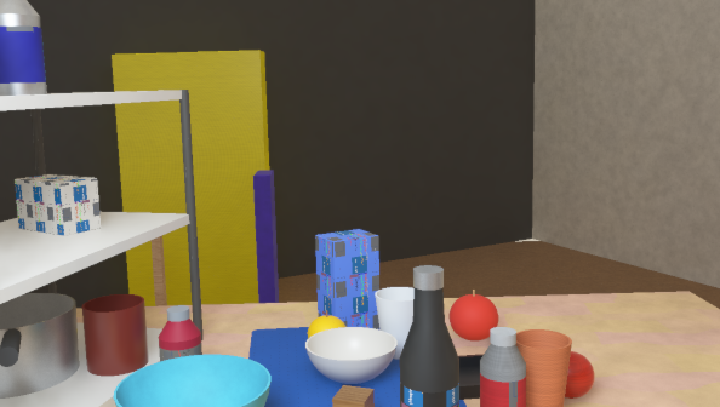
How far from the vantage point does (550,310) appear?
128.8 cm

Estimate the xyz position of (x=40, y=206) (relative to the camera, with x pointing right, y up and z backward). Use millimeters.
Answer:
(-461, -4, -1003)

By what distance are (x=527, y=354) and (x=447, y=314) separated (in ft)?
1.431

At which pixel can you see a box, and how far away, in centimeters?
[57,204], 98.0 centimeters

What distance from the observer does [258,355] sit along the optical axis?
3.605 feet

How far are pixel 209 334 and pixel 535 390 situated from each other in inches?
22.71

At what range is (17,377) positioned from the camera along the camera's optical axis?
92.8 centimetres

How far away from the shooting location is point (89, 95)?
862mm

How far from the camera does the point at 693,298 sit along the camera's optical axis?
134.2 cm

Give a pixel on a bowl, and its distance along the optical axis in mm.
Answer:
(352, 349), 1064 mm

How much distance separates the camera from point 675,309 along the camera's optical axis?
4.208 feet

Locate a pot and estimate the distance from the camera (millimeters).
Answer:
(38, 348), 938 millimeters

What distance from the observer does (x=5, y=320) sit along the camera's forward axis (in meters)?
1.061

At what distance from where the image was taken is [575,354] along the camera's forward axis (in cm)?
93.6

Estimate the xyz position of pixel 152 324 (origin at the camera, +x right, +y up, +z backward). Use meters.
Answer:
(-0.372, -0.215, -1.253)

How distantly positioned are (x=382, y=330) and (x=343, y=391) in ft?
0.711
